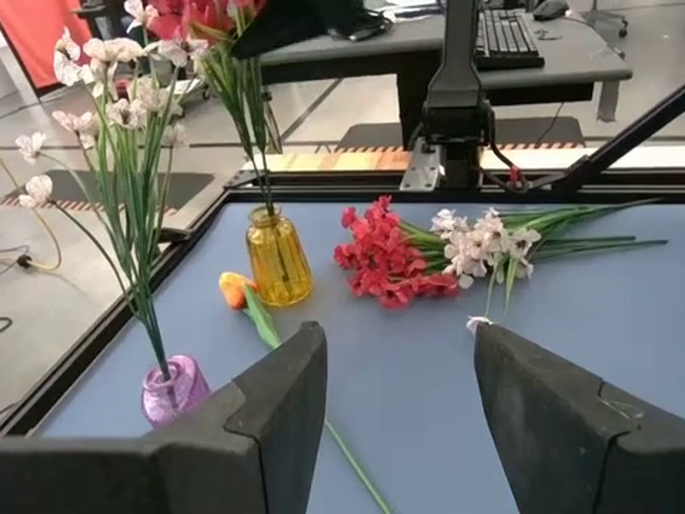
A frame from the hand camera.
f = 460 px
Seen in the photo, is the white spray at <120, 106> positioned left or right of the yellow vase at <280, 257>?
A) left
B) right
A
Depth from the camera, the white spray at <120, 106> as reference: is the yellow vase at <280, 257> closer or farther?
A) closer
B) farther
B
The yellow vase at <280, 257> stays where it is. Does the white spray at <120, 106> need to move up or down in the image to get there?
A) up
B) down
B
